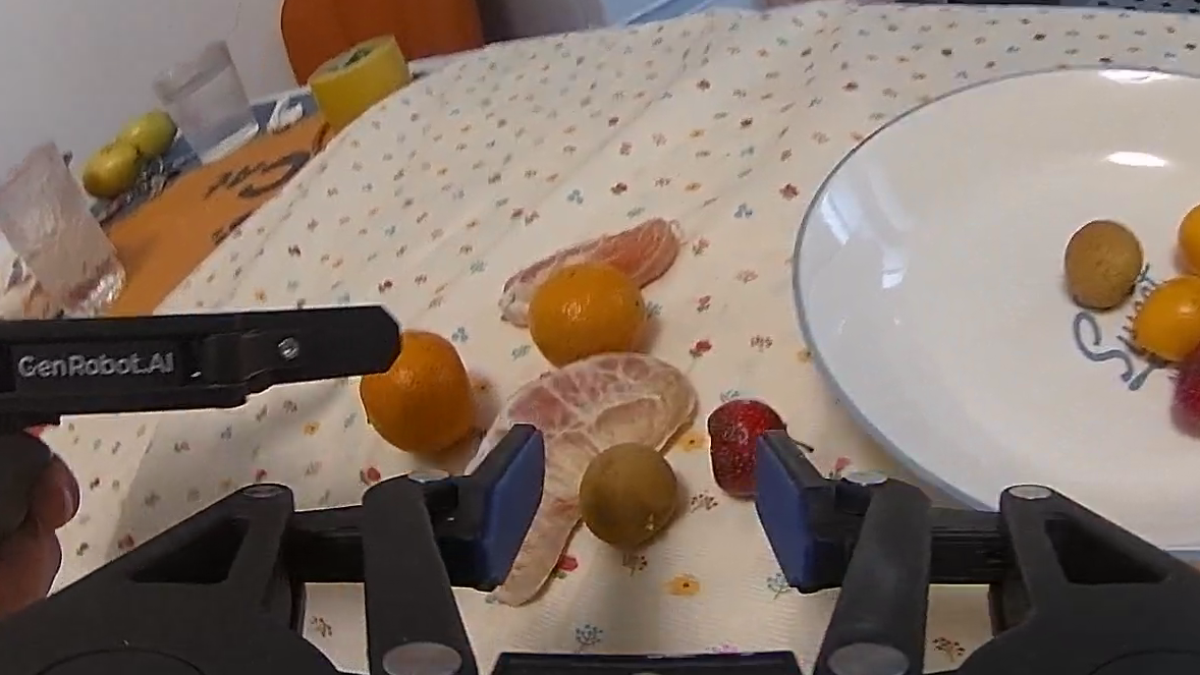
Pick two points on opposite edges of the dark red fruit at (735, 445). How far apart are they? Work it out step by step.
Real size ~ 2.5 cm
Opposite edges: (718, 485), (756, 400)
Size in the image = sqrt((756 - 718)**2 + (485 - 400)**2) = 93 px
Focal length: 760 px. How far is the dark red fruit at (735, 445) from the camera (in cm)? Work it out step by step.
Depth = focal length * real size / size in the image = 760 * 2.5 / 93 = 20.4 cm
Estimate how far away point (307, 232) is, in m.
0.406
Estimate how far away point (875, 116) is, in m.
0.340
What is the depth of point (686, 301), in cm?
27.6
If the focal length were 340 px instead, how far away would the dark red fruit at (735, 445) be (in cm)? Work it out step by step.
Depth = focal length * real size / size in the image = 340 * 2.5 / 93 = 9.1 cm
